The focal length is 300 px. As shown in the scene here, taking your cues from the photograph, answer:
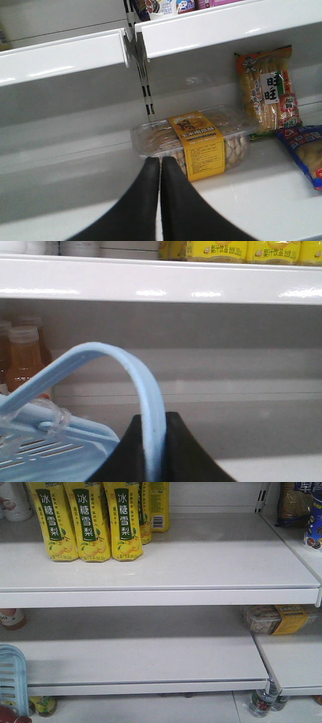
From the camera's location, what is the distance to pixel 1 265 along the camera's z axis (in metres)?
0.205

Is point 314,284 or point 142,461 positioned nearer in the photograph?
point 142,461

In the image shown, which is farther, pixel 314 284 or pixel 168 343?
pixel 168 343

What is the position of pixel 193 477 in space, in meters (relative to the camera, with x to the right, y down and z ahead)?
(0.008, 0.028, 0.073)

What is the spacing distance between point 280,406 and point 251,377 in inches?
3.43

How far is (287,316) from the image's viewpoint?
24.36 inches

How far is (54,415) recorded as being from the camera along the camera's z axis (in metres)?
0.180

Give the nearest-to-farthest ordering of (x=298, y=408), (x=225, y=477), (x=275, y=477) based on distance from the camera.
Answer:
(x=225, y=477) < (x=275, y=477) < (x=298, y=408)

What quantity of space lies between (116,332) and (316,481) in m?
0.409

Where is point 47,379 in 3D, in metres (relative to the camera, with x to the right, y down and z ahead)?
(-0.054, 0.009, 0.141)

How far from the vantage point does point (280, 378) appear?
672 millimetres

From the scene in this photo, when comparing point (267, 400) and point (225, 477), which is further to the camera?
point (267, 400)

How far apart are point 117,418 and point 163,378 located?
0.131 meters

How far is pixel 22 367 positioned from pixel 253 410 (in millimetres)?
456

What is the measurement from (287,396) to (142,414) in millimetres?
662

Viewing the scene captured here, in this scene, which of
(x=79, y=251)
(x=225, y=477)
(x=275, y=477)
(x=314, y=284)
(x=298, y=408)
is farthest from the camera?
(x=298, y=408)

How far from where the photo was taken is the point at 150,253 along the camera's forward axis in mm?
544

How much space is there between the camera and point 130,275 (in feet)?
0.755

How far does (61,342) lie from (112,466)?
0.515 m

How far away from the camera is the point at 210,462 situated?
0.081m

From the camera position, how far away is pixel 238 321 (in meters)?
0.605

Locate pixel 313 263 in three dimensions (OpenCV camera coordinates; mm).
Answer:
(169, -109, 330)

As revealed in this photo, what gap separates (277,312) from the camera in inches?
23.94
